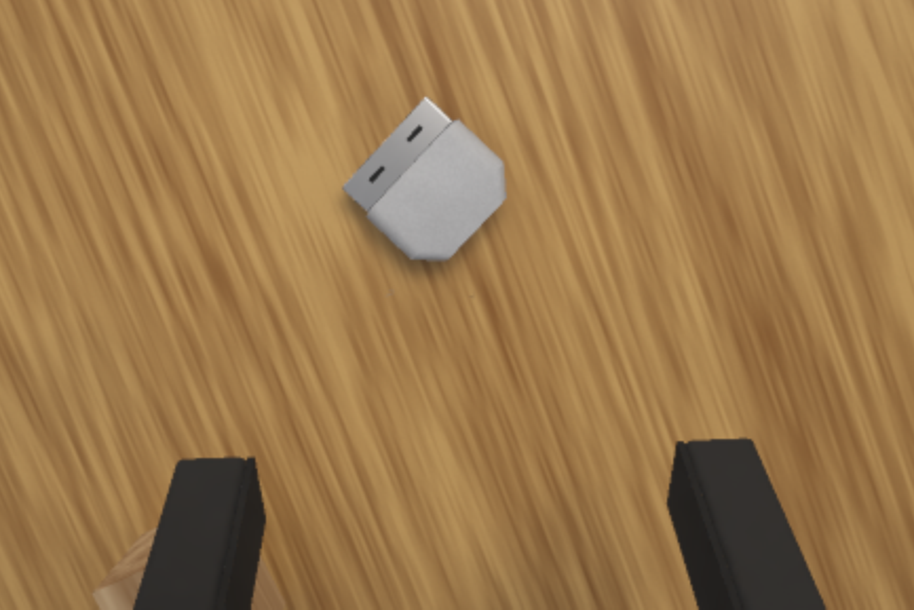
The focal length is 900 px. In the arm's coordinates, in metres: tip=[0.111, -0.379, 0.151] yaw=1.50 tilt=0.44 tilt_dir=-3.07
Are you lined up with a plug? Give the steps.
Plug: at (429, 184)
Where the gripper would land: (474, 357)
Offset right in the image ≈ -0.009 m
Offset up in the image ≈ 0.043 m
Image right, in the arm's axes = (cos(yaw), sin(yaw)) = (cos(1.50), sin(1.50)) = (0.071, 0.997)
Image up, in the arm's axes = (-sin(yaw), cos(yaw)) = (-0.997, 0.071)
Move = offset right * image right + offset up * image up = -0.009 * (0.071, 0.997) + 0.043 * (-0.997, 0.071) = (-0.044, -0.006) m
Target = tip + move = (0.111, -0.379) + (-0.044, -0.006) = (0.067, -0.385) m
Distance to move = sqrt((-0.044)^2 + (-0.006)^2) = 0.044 m
Lined up (within 0.02 m)? 0.044 >= 0.02, so no
